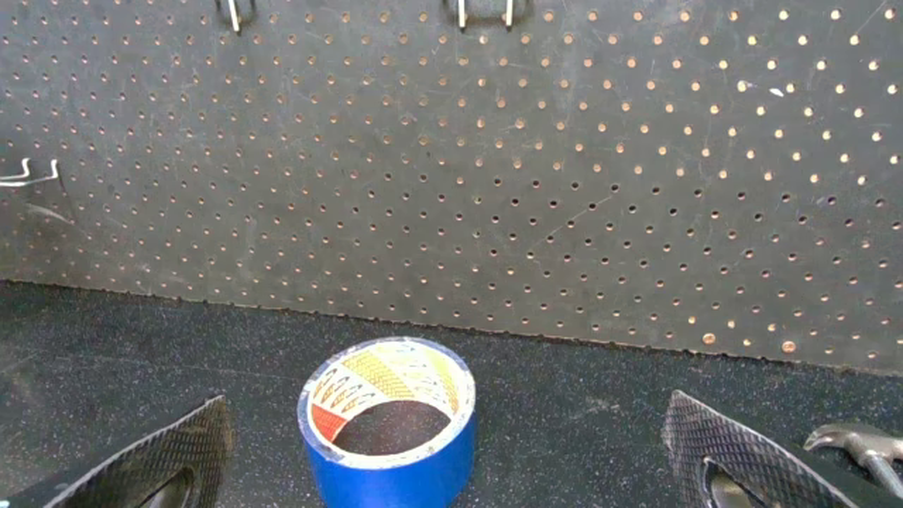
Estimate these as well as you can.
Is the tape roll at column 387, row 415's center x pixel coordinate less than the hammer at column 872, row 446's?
yes

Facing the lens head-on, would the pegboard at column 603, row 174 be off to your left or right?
left

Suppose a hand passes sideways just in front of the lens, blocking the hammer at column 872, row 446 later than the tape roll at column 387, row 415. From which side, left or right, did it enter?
left

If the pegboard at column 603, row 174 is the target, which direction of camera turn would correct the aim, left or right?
right

